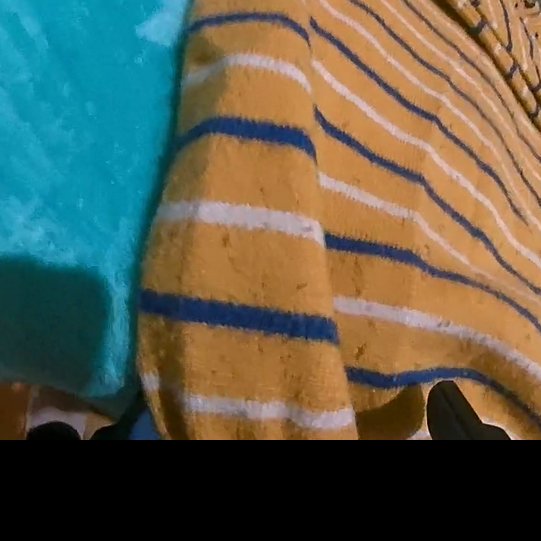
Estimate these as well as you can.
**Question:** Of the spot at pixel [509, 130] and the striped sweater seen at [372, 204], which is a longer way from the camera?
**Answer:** spot at pixel [509, 130]

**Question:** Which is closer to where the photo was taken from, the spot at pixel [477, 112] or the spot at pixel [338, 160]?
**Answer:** spot at pixel [338, 160]

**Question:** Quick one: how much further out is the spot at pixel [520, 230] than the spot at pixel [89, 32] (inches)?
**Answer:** 3.2

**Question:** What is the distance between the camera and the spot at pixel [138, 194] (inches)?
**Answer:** 4.4

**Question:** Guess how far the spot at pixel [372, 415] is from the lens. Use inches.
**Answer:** 4.5

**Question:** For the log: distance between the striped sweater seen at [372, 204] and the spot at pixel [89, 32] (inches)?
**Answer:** 4.5

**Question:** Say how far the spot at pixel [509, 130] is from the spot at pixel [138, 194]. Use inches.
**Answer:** 8.9

